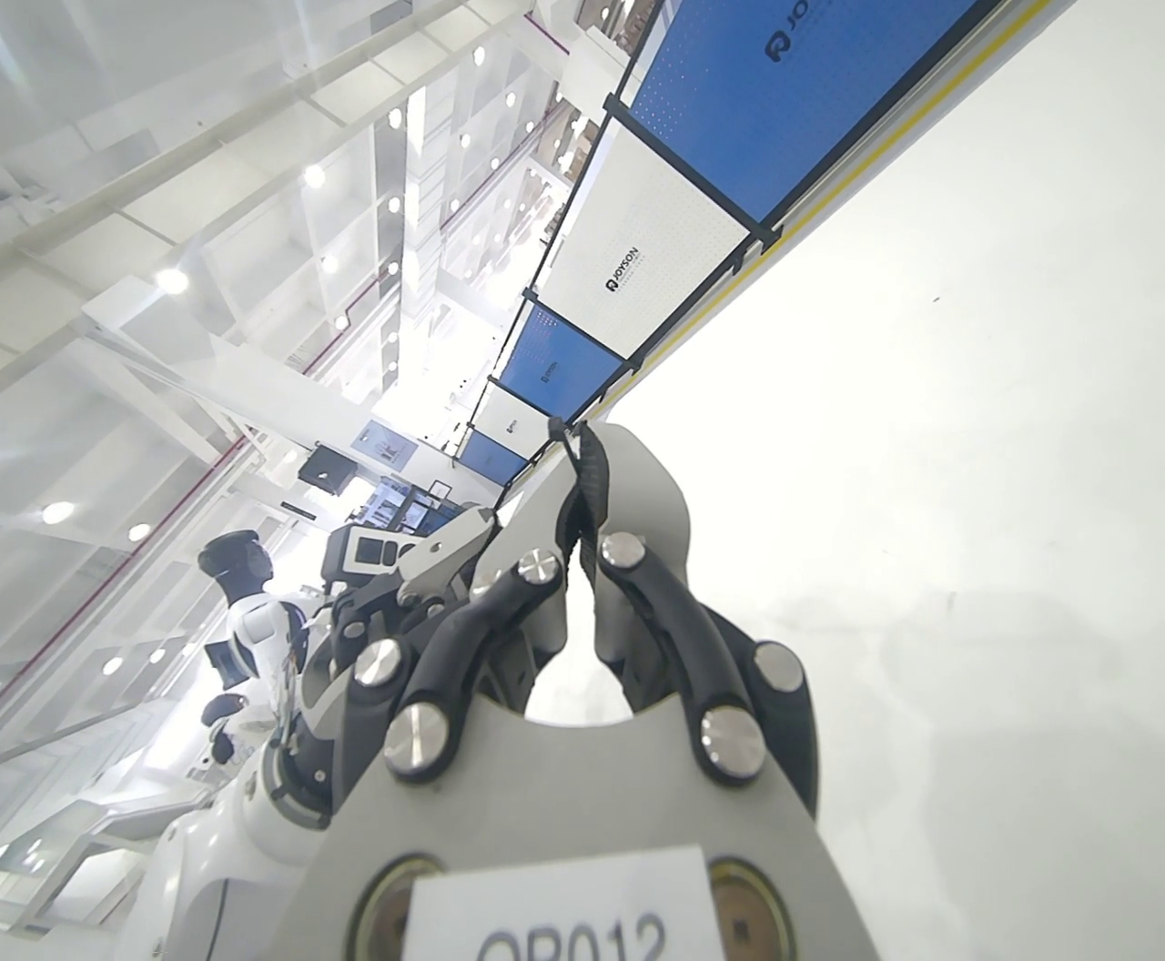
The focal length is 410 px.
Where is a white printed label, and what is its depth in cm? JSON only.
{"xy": [644, 905], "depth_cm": 4.4}
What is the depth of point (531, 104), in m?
5.30
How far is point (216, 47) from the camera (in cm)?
259.3
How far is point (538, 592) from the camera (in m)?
0.08
